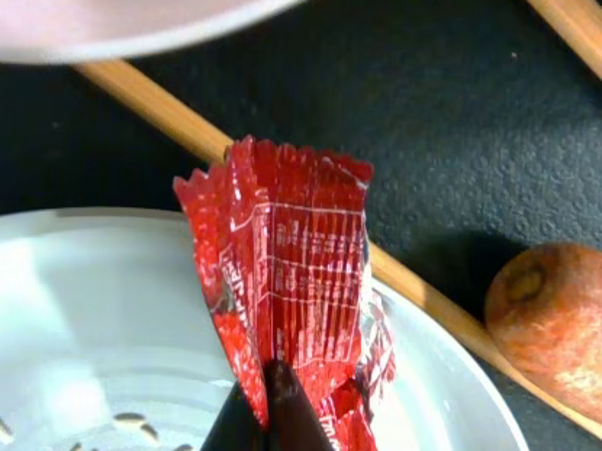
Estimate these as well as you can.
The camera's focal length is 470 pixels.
Would you be wrong to say the plate at x=25, y=319 is in neither the centre nor the right of the picture?
Answer:
no
Taking max over x of the image's centre point and the plate at x=25, y=319, which would be picked, the object or the centre?
Answer:
the centre
Suppose the photo fades out column by column, beginning on the left. Is the chopstick at x=118, y=77 gone before the middle of the picture?
Answer:
yes
